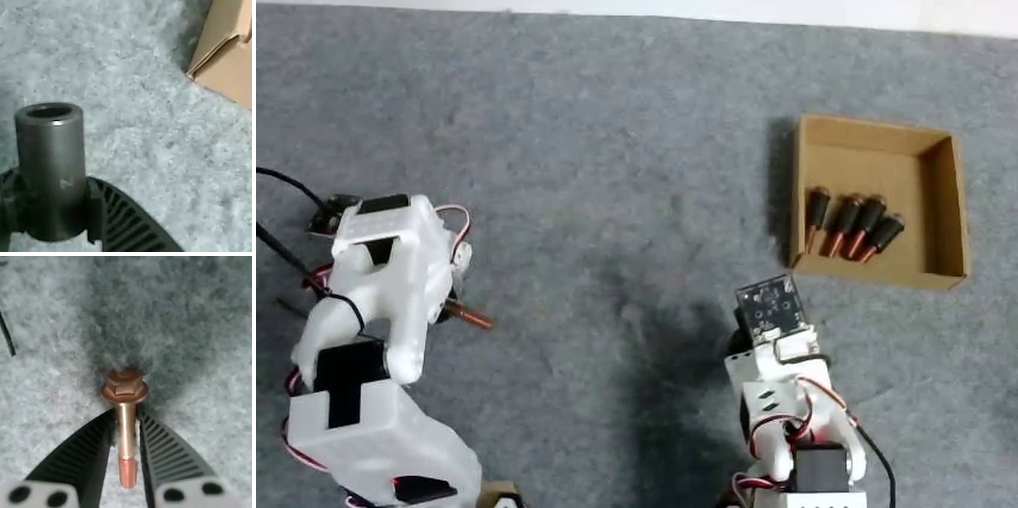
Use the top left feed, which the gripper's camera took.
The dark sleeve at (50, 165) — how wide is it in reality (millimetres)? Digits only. 17
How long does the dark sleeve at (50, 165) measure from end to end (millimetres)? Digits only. 37
